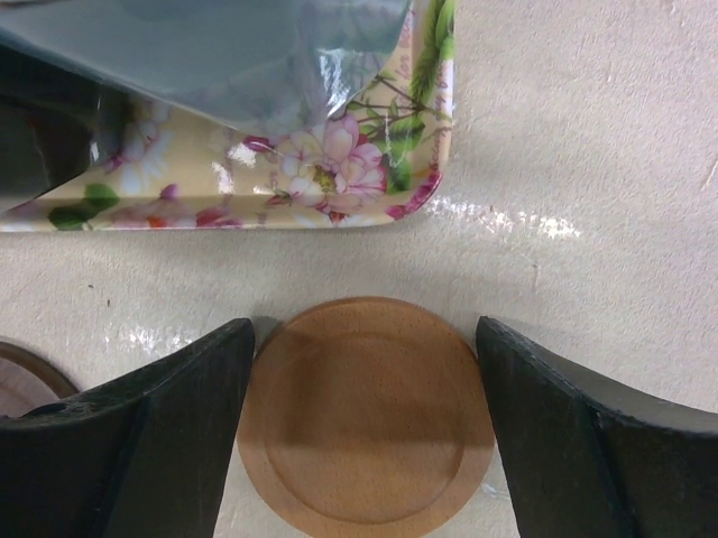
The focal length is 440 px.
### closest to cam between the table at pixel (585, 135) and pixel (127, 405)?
Going with pixel (127, 405).

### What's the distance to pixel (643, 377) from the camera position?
Its depth is about 0.153 metres.

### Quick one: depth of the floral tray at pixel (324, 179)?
0.145 metres, roughly.

